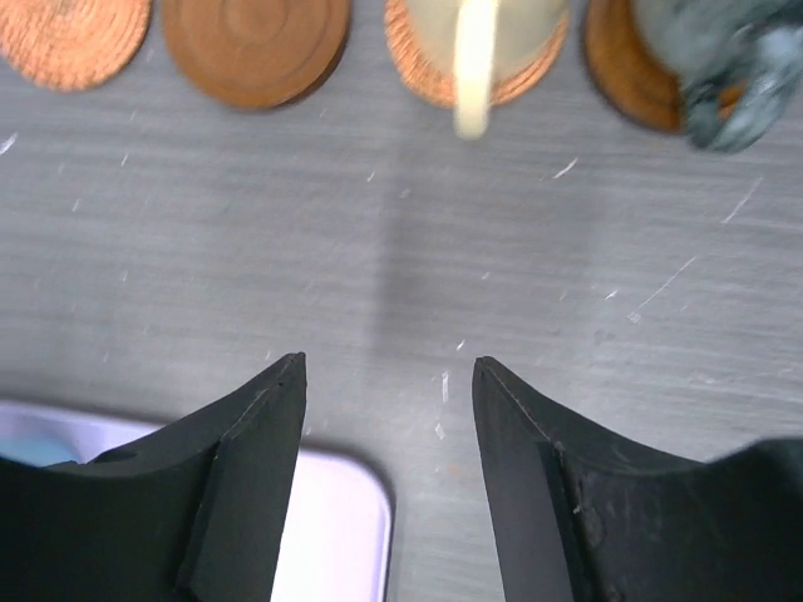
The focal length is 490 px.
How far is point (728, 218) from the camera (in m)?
0.257
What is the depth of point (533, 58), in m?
0.260
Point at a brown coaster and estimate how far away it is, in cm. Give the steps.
Location: (255, 53)
Endpoints: (172, 54), (340, 54)
Span in the image = 340 - 172 = 168 px
Physical span ~ 9.9 cm
Distance = focal length * physical span / span in the image = 490 * 9.9 / 168 = 28.9 cm
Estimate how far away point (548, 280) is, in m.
0.270
